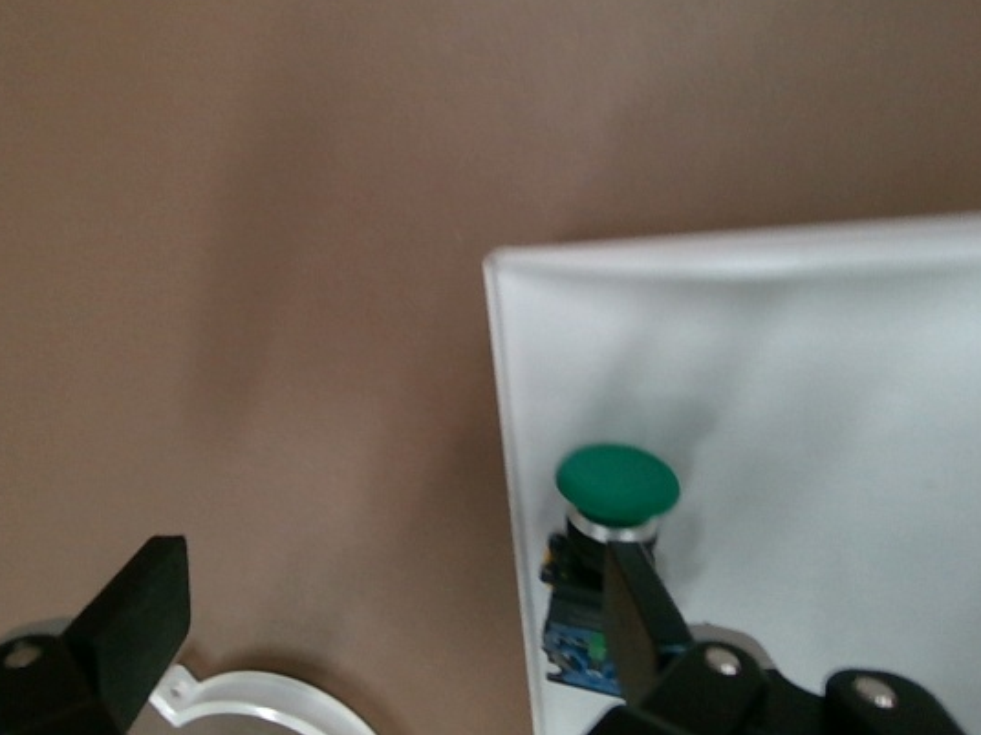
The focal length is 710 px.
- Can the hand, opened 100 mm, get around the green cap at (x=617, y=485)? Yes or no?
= Yes.
